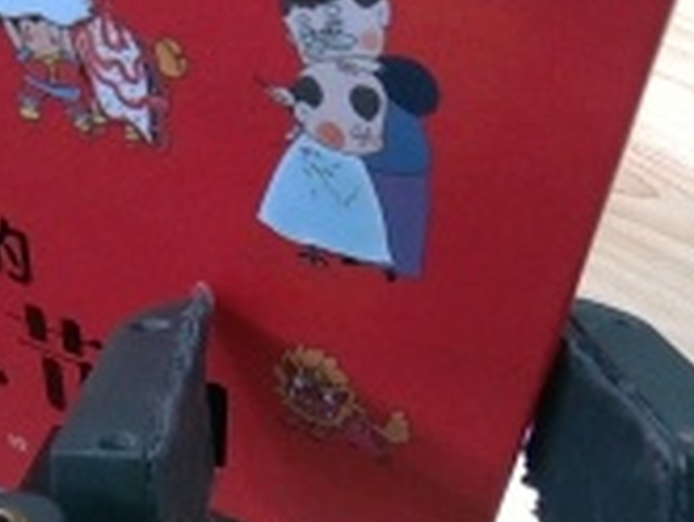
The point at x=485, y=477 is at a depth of 0.091 m.
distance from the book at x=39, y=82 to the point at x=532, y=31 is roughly 0.046 m
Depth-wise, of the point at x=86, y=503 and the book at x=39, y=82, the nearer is the point at x=86, y=503.
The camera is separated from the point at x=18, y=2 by 0.082 m.
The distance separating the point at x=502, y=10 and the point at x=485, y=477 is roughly 0.046 m.
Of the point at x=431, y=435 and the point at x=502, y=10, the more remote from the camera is the point at x=431, y=435.
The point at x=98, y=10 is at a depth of 0.079 m.
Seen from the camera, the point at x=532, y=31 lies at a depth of 0.067 m.
